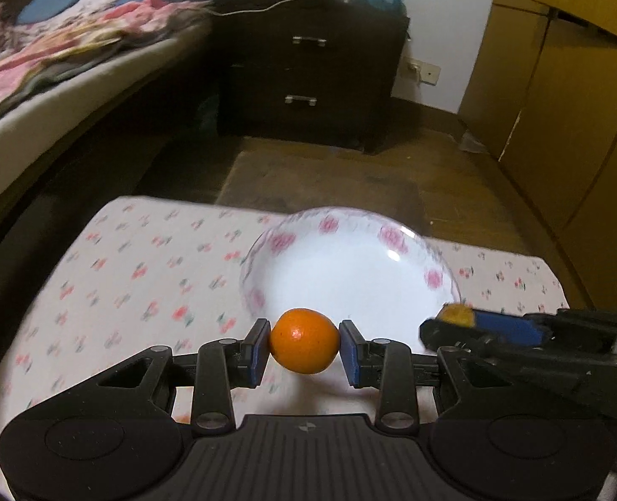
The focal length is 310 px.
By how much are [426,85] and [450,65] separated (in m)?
0.156

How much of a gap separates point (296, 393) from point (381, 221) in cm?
18.5

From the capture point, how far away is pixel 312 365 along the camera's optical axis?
0.135 meters

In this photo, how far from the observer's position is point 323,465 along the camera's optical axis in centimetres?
4.7

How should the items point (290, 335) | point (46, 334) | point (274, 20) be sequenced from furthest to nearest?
point (274, 20) > point (46, 334) > point (290, 335)

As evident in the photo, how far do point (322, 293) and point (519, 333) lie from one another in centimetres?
16.8

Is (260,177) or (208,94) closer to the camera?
(260,177)

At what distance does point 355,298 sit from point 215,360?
0.644 feet

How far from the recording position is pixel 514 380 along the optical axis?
0.221ft

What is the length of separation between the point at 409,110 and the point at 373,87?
0.498 meters

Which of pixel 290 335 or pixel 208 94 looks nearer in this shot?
pixel 290 335

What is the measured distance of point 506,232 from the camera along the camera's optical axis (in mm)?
855

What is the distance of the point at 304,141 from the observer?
3.342ft

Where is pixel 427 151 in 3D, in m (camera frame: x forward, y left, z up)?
(1.156, -0.480, 0.399)

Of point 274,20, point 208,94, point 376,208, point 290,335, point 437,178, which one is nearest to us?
point 290,335

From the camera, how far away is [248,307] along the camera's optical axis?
0.717 feet

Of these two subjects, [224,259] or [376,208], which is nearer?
[224,259]

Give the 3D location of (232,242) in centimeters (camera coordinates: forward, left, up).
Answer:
(30.5, 7.6, 0.8)

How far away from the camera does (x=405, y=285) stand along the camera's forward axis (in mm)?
284

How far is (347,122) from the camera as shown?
37.94 inches

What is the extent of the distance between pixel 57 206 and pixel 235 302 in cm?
25.1

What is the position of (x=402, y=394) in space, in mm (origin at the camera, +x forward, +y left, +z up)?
(71, -24, -36)

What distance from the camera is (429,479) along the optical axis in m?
0.042
